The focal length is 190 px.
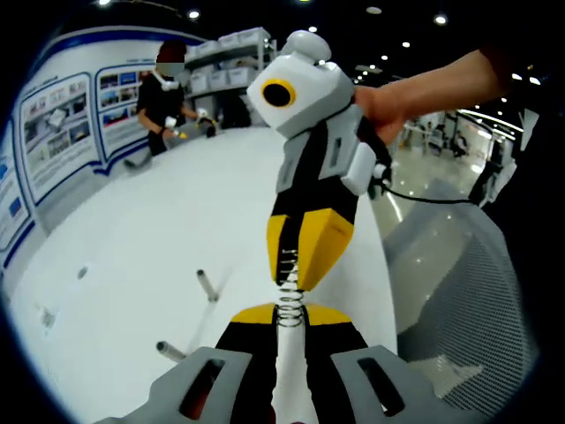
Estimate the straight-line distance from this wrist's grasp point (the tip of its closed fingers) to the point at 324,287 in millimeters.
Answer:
146

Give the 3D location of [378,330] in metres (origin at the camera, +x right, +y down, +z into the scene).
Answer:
(0.117, 0.144, 0.183)

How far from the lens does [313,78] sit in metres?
0.104

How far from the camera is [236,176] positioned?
57.9 cm

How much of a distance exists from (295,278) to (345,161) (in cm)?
8.1

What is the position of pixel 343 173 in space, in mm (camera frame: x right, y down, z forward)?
(34, -25, 103)

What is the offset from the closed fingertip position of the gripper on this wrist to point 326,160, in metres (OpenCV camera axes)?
(0.023, -0.096, 0.003)

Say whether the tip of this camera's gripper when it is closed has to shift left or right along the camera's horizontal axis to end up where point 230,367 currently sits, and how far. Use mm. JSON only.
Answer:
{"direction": "left", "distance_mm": 21}

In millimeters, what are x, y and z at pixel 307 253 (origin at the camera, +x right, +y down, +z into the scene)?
(12, 20, 101)

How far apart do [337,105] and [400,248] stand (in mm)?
270

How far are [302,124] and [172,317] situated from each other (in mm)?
278

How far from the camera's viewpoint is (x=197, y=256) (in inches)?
11.54

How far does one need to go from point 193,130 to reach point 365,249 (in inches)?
62.60

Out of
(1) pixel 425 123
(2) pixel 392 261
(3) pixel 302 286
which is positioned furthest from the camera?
(1) pixel 425 123

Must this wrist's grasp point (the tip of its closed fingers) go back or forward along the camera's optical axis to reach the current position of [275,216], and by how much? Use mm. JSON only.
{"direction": "forward", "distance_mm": 21}

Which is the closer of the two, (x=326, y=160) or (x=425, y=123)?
(x=326, y=160)

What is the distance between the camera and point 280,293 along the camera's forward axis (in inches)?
9.47

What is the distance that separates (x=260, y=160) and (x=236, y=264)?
1.694ft

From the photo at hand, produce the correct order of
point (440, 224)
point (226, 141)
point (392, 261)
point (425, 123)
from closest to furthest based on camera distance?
point (440, 224) → point (392, 261) → point (226, 141) → point (425, 123)

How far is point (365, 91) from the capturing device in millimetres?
145

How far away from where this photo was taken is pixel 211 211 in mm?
409

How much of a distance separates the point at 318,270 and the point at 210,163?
72.6cm

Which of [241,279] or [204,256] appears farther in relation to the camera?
[204,256]

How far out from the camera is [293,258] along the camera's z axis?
0.397ft

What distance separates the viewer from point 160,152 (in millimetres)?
1106

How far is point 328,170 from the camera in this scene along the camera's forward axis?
11.3 cm

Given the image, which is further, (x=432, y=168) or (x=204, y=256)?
(x=432, y=168)
